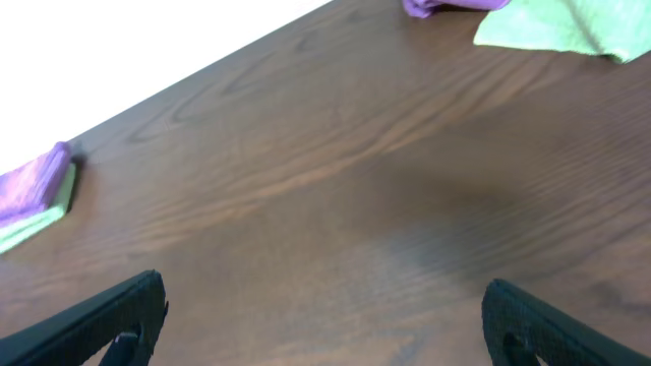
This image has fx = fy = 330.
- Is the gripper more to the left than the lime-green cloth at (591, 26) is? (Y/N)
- Y
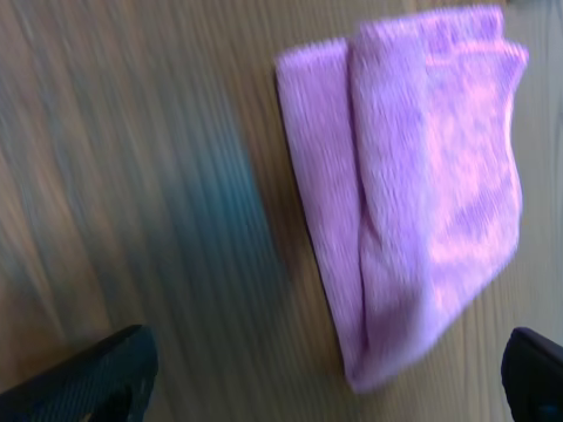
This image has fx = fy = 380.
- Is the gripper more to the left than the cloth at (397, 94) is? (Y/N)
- Y
